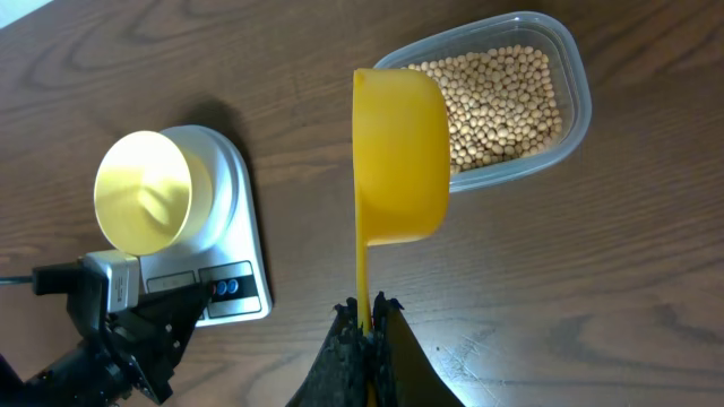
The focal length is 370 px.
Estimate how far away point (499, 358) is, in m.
0.323
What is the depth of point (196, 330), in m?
0.418
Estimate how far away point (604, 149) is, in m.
0.308
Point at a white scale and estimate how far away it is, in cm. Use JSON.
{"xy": [217, 258], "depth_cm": 38.8}
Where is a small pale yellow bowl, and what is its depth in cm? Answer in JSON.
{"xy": [152, 192], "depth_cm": 39.5}
